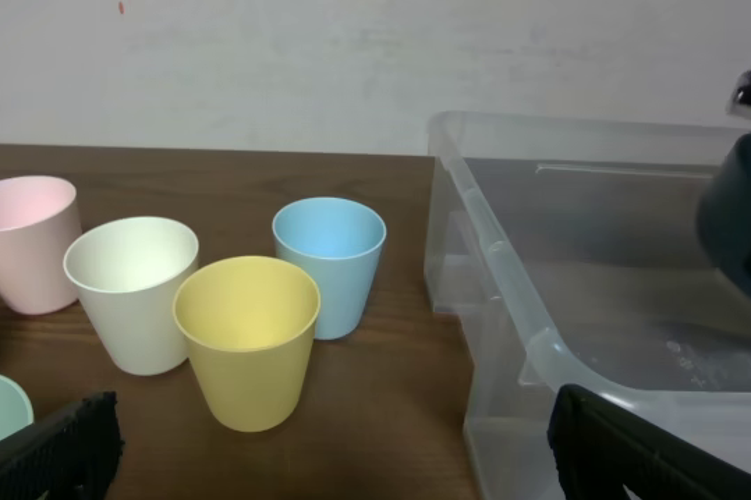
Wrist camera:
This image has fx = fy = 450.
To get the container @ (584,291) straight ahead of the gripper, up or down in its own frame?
Down
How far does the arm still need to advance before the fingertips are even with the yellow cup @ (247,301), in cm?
Approximately 16.6 centimetres
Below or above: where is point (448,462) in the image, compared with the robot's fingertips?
Below
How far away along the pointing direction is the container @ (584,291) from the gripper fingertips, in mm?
Approximately 262 millimetres
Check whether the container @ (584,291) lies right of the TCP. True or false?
True
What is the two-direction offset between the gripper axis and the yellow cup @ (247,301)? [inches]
Left: 1.9 inches, then down: 3.1 inches
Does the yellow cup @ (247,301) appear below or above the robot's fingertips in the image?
Above
